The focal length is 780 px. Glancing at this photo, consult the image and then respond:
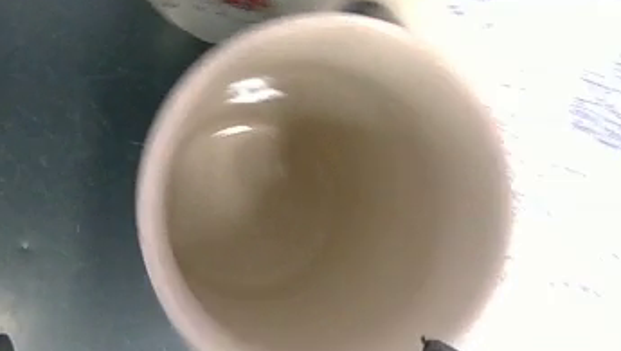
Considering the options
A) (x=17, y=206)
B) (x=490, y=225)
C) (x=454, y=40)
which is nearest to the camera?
(x=490, y=225)

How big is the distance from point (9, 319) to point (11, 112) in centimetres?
8.2

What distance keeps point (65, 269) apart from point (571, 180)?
21.9 cm

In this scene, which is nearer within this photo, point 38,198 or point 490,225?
point 490,225

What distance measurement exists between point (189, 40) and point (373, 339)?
0.158m

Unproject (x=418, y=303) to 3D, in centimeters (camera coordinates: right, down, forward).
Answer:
(2.8, 3.4, 20.6)

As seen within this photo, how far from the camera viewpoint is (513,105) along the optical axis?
347mm

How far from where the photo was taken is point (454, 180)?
205 millimetres

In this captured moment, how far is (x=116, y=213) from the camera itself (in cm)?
30.4

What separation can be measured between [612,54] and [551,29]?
31 mm

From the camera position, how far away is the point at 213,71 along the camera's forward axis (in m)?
0.174

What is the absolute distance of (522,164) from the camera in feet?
1.139

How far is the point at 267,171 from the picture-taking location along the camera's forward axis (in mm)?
301

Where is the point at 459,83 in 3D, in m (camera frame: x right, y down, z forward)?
(0.035, -0.021, 0.193)

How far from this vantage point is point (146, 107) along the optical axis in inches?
12.12

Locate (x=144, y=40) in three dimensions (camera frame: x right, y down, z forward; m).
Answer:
(-0.066, -0.053, 0.308)

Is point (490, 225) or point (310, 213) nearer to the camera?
point (490, 225)

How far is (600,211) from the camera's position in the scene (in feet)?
1.168

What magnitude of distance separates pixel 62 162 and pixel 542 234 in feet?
0.679

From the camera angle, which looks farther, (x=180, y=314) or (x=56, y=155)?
(x=56, y=155)

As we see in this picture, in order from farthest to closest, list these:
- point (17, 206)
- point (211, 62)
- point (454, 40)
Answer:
point (454, 40) → point (17, 206) → point (211, 62)

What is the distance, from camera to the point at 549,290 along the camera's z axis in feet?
1.148

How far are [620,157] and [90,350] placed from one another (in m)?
0.243
